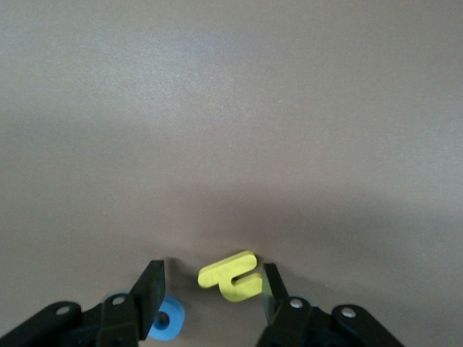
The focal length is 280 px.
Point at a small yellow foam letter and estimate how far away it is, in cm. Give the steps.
Pixel: (221, 274)
Edges: (223, 259), (239, 301)
Size in pixels = √((239 − 223)² + (301 − 259)²) = 45 px
Actual size ≈ 2.5 cm
Depth = focal length × actual size ÷ size in pixels = 280 × 2.5 ÷ 45 = 15.6 cm
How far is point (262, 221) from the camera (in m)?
0.158
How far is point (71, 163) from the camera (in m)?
0.165
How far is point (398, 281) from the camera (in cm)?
15.5
